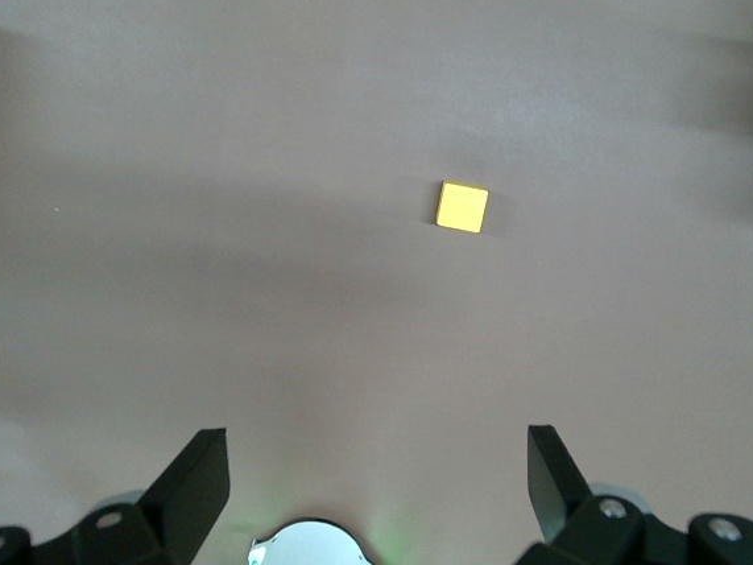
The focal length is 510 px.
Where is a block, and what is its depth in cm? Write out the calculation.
Position in the image: (462, 206)
Edge pixels: (437, 202), (484, 211)
Span in pixels = sqrt((484 - 437)**2 + (211 - 202)**2) = 48 px
Real span ~ 5.4 cm
Depth = focal length * real span / span in pixels = 510 * 5.4 / 48 = 57.4 cm
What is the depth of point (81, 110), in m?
0.616
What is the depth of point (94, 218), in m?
0.645
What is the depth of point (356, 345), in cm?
66.6
